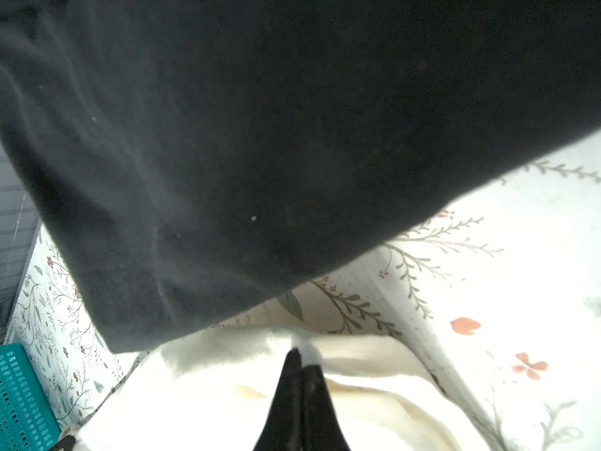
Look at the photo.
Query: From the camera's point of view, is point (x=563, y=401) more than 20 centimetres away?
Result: no
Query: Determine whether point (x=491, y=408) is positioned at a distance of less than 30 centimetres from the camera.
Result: yes
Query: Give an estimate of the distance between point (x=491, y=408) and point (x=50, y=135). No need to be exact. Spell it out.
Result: twenty-two centimetres
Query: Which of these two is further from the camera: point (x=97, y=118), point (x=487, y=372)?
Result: point (x=487, y=372)
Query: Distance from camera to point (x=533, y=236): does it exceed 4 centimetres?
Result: yes
